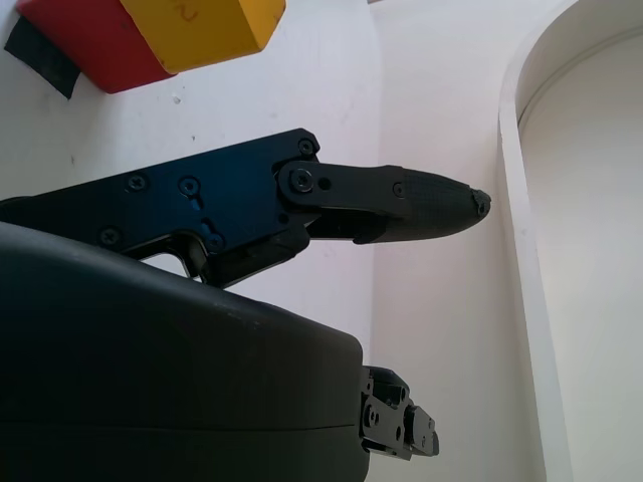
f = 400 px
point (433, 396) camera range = 64.8 cm
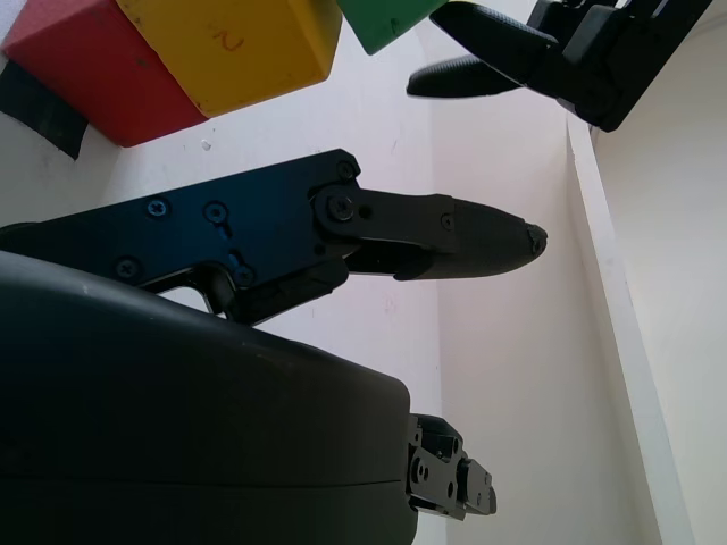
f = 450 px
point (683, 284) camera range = 75.0 cm
